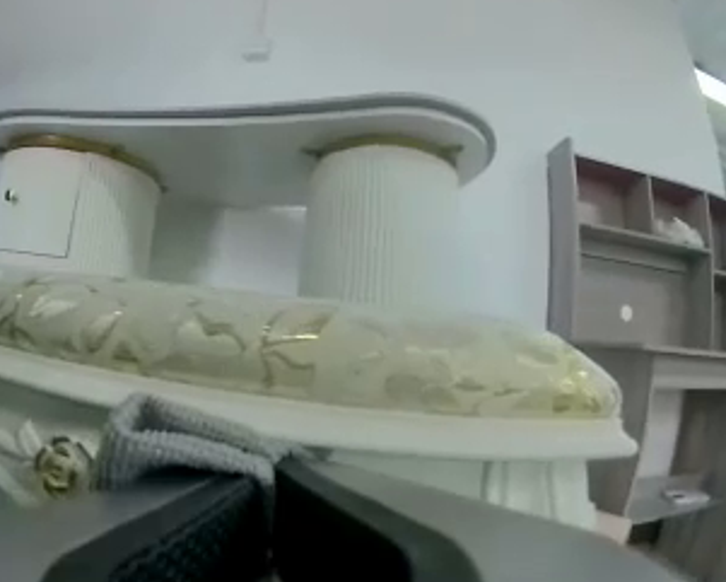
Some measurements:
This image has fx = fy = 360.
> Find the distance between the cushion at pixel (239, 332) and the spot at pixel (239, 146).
61.9 cm
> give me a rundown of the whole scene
Dark gripper jaws at the bottom hold a grey ribbed cloth in front of a white furniture piece with a padded, cream and gold patterned top. Behind it is a white table with a rounded top on fluted round supports with gold trim, against a pale wall. A grey-brown shelving unit with open compartments stands on the right.
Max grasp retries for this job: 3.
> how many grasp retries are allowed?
Up to 3 grasp retries are allowed.
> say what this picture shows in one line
A gripper holding a grey cloth near a cream and gold padded seat or top, with a white round-ended table and a grey-brown shelf unit behind.
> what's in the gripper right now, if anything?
It's holding a piece of grey ribbed cloth between its jaws.
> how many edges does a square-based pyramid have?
Eight edges
